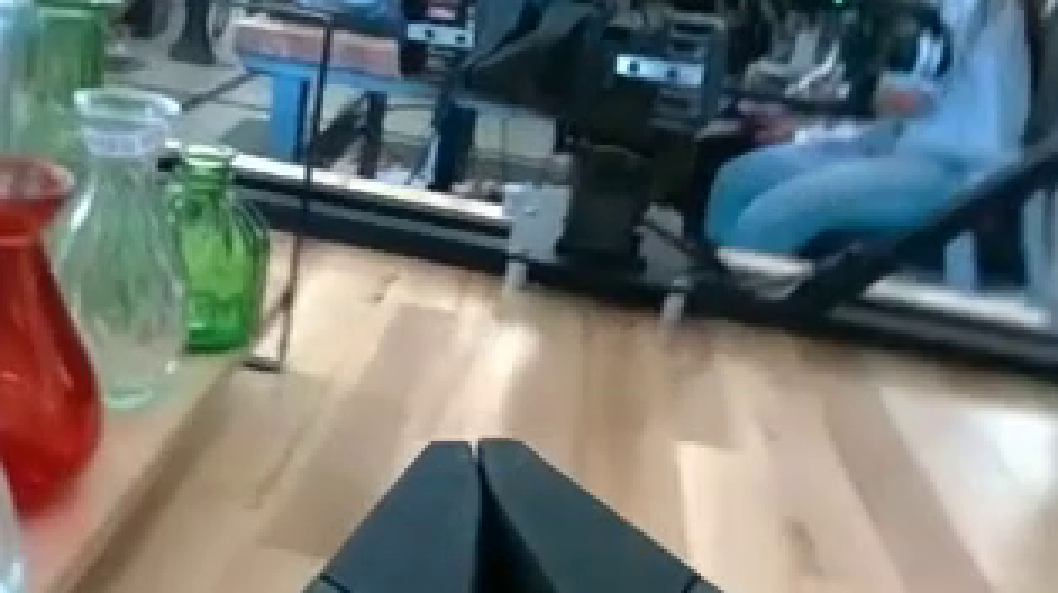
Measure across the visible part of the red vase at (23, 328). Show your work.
Physical size ≈ 10.5 cm
Edges: (2, 157), (46, 505)
Size in the image = √((46 − 2)² + (505 − 157)²) = 351 px
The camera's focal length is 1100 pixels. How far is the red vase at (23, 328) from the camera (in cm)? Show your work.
Distance = focal length × physical size / size in the image = 1100 × 10.5 / 351 = 32.9 cm
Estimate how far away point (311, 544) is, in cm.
42.6
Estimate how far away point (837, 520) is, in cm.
50.8
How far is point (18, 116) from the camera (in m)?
0.45
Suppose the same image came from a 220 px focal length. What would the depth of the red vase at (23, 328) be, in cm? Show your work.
Distance = focal length × physical size / size in the image = 220 × 10.5 / 351 = 6.6 cm
